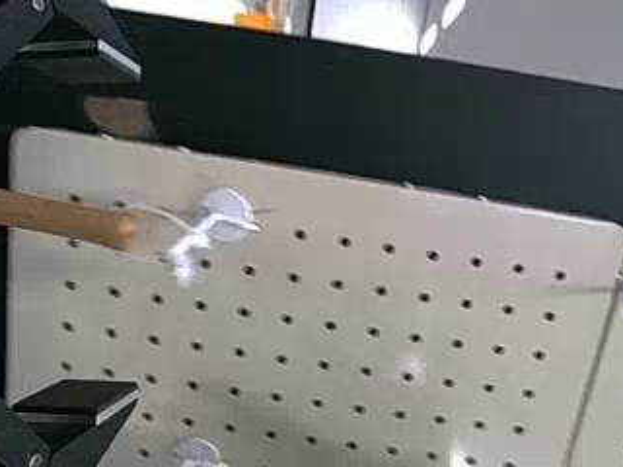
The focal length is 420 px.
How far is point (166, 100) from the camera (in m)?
0.310
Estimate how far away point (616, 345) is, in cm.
28.8
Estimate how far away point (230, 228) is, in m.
0.267
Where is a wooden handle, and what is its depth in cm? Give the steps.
Location: (102, 228)
Endpoints: (59, 234), (65, 204)
Size in the image = √((65 − 59)² + (234 − 204)²) = 31 px
Physical size ≈ 1.5 cm
Depth = focal length × physical size ÷ size in the image = 420 × 1.5 ÷ 31 = 20.3 cm
